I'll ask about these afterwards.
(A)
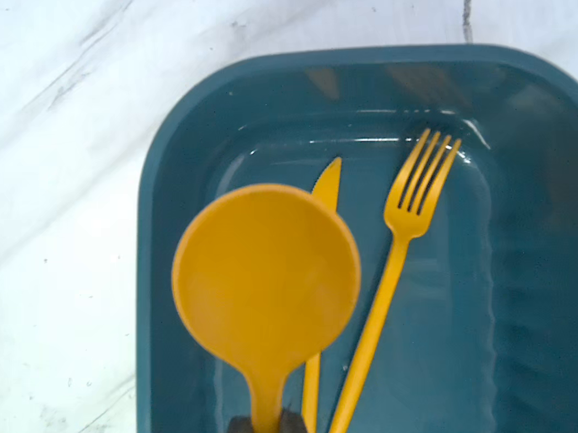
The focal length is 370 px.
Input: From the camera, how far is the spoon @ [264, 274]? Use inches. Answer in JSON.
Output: {"answer_in": 3.2}
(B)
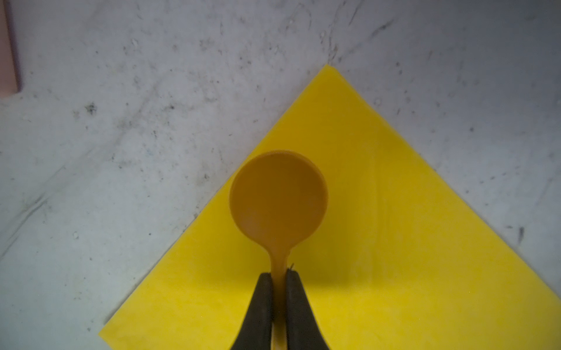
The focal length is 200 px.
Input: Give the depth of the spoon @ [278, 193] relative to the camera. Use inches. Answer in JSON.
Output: {"answer_in": 3.2}
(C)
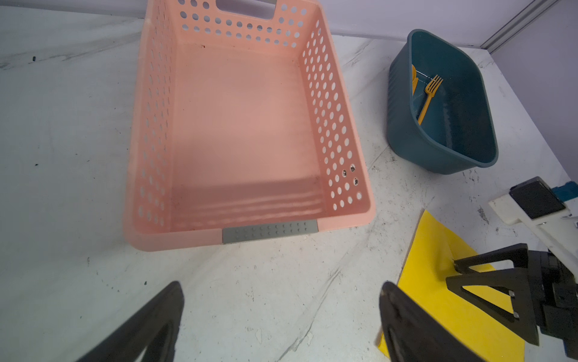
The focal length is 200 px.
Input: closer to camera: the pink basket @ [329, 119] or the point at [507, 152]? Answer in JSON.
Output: {"answer": "pink basket @ [329, 119]"}
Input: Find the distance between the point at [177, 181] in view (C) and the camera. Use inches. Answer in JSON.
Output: {"answer_in": 9.2}
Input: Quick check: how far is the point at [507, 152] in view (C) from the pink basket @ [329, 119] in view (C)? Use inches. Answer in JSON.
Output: {"answer_in": 17.9}
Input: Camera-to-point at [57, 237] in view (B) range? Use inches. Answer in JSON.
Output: {"answer_in": 4.8}
